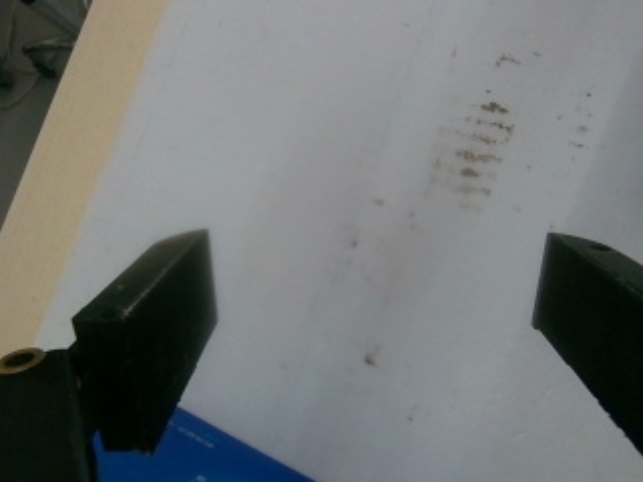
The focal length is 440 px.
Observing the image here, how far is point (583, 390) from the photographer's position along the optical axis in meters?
0.246

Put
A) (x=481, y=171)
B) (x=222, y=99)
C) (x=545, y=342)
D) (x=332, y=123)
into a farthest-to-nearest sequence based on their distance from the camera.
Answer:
(x=222, y=99), (x=332, y=123), (x=481, y=171), (x=545, y=342)

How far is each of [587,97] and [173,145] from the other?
0.284 metres

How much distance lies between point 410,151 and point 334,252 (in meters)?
0.083

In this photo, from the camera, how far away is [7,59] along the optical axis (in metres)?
1.284

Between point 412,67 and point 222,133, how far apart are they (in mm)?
143

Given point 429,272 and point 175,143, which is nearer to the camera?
point 429,272

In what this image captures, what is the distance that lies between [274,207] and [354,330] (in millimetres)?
100

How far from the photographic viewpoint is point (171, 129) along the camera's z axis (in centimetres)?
33.3

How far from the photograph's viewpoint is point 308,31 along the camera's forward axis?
1.034 feet

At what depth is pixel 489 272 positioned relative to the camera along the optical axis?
26.6 centimetres

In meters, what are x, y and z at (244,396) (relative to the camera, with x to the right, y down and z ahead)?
(-0.052, 0.105, 0.294)

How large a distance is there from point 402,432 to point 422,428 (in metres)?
0.013

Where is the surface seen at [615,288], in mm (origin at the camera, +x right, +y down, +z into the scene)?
(53, 8, 76)

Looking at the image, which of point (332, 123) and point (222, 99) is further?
point (222, 99)

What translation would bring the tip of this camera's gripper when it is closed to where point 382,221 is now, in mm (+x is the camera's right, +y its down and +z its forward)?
(28, -20, 172)

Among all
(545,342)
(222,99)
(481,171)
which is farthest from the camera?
(222,99)

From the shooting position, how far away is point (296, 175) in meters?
0.304

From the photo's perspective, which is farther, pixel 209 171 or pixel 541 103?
pixel 209 171

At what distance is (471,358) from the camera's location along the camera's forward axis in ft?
0.861

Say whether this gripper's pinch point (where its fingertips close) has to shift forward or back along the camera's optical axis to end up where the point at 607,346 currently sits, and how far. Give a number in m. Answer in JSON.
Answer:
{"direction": "back", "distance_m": 0.035}

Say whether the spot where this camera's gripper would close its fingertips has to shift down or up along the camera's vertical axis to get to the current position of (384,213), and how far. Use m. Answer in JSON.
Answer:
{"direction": "up", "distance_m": 0.025}

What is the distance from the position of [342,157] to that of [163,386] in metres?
0.238

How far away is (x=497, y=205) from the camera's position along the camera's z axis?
0.269m

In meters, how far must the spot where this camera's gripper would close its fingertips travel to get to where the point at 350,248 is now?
0.176

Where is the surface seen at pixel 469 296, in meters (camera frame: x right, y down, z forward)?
(0.091, 0.034, 0.267)

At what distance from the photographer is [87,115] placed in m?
0.377
